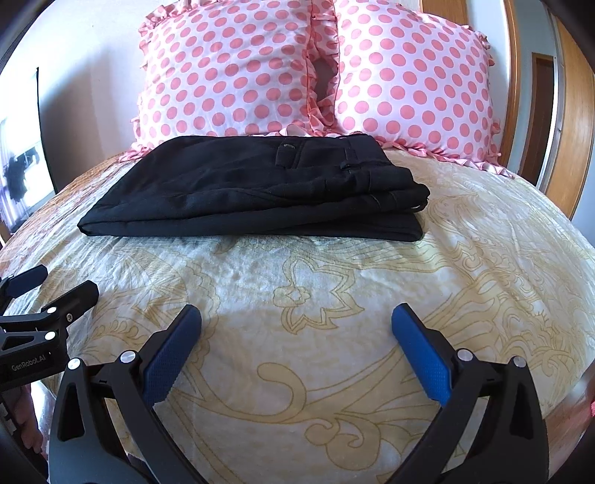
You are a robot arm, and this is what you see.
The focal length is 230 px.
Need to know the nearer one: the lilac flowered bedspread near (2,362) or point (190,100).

I don't see the lilac flowered bedspread anywhere in the frame.

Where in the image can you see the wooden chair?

I'd need a view that shows the wooden chair, and this one doesn't.

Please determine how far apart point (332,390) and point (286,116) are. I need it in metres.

Around 0.458 m

